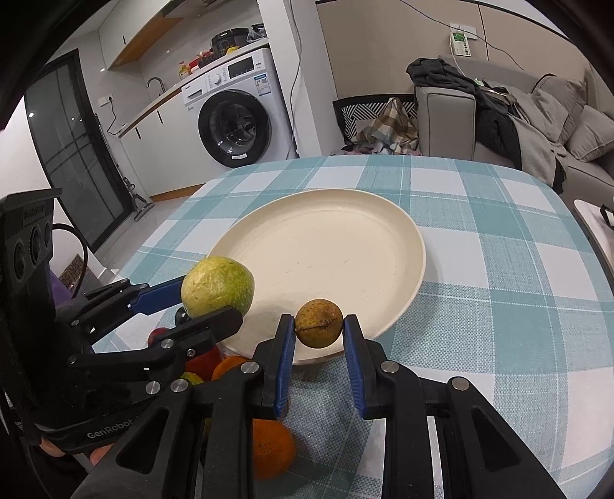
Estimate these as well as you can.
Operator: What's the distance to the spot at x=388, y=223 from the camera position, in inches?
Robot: 8.4 inches
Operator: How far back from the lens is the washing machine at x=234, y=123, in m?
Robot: 1.220 metres
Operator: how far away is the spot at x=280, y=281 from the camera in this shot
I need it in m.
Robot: 0.206 metres
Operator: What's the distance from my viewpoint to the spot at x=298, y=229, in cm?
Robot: 25.1 centimetres
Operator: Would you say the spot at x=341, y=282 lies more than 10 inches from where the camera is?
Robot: no
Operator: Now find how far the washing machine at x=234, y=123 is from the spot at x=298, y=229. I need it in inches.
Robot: 54.8 inches
